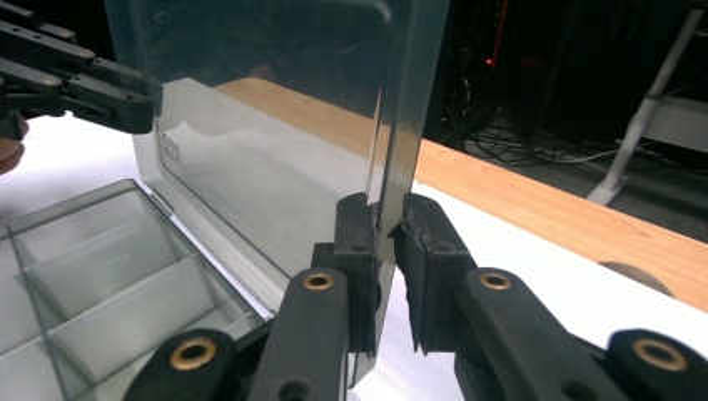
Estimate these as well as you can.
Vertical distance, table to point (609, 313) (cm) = 0.0
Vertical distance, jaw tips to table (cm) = 9.6
